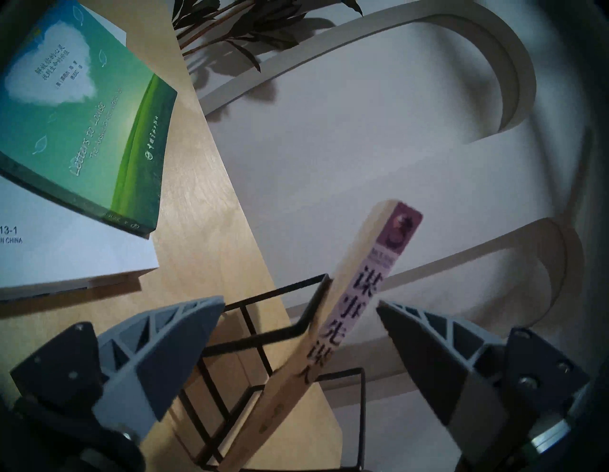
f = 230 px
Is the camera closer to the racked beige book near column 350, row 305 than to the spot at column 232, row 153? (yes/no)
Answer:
Yes.
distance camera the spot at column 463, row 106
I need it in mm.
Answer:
Looks like 1124 mm.
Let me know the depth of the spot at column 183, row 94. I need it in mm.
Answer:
It's about 350 mm away.
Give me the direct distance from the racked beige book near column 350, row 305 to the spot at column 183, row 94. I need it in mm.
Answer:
Approximately 426 mm.
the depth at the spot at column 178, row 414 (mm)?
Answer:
Somewhere near 167 mm.
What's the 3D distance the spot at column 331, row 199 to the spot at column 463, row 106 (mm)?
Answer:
Roughly 917 mm.
